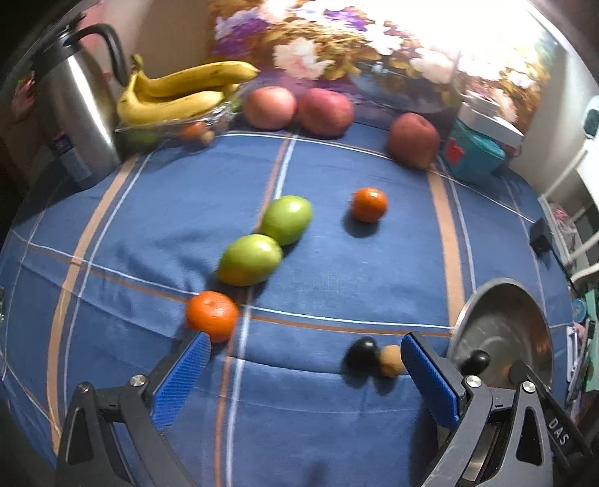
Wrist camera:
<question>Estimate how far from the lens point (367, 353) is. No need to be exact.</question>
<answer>6 in.</answer>
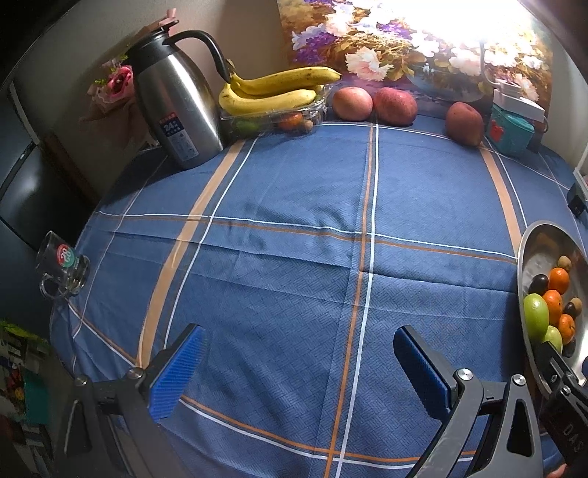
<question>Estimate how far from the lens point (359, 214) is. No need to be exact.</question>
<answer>9 in.</answer>
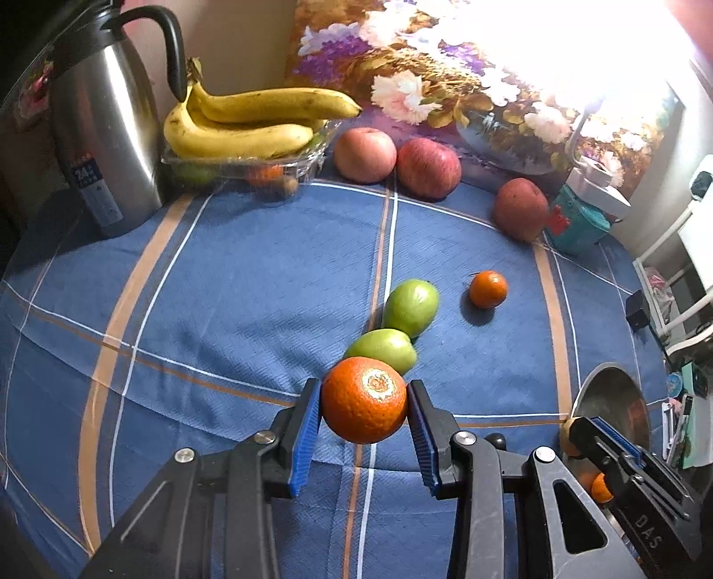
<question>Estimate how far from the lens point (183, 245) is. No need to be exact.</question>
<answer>8 in.</answer>
